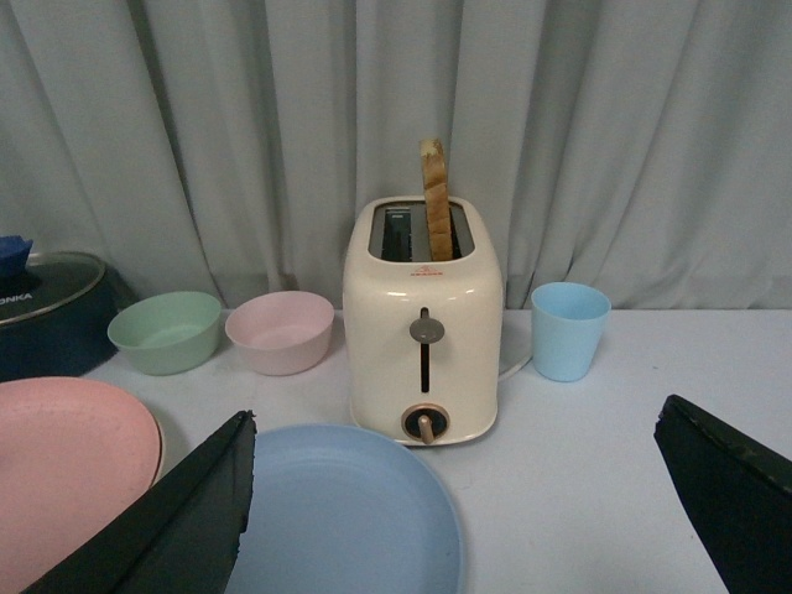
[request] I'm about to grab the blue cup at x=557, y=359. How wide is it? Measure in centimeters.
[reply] 6.5
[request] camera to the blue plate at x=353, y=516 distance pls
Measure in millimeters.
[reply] 372
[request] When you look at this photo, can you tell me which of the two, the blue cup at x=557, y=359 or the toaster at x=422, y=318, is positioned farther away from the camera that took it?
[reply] blue cup
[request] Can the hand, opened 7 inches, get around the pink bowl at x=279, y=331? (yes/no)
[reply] Yes
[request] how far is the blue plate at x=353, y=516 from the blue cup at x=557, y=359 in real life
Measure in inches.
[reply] 9.9
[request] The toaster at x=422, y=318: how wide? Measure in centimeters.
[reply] 12.3
